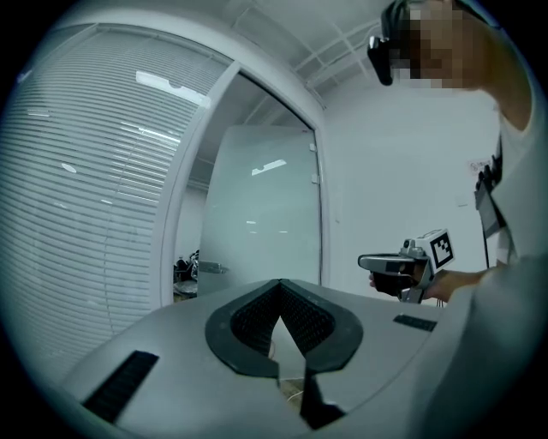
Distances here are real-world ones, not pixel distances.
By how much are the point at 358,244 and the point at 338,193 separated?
0.51 meters

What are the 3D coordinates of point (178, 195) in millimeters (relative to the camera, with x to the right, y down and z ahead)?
(-287, -70, 326)

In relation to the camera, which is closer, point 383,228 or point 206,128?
point 206,128

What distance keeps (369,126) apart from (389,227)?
3.322 ft

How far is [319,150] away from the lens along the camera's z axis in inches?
41.88

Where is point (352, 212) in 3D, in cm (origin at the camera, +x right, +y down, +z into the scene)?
(67.7, -5.7, 103.9)

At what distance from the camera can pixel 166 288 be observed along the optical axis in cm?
27.0

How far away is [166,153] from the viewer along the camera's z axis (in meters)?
0.31

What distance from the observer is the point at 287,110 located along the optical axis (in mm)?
884

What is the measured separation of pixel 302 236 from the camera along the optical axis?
0.78 m

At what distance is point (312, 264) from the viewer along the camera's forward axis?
2.678 ft

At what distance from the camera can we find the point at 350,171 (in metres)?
1.09

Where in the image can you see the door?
(266, 206)

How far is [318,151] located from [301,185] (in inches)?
19.17

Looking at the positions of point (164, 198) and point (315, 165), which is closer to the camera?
point (164, 198)

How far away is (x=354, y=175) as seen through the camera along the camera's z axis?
1065 millimetres

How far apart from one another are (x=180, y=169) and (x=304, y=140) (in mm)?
979
